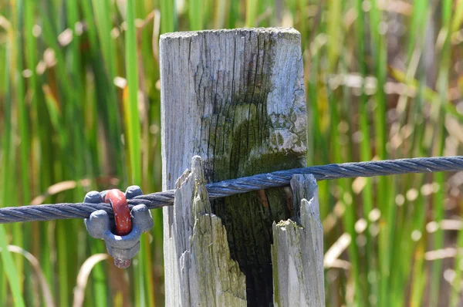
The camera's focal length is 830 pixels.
- Check whether the width of the wooden fence post at pixel column 231, row 142 is under 200 millimetres.
= yes
- How much length does the red coated fitting at pixel column 119, row 219 have? I need it in mm. Number only.
= 56
- How far back from the lens is the red coated fitting at pixel column 119, row 219? I need it in mm. Number only.
= 580
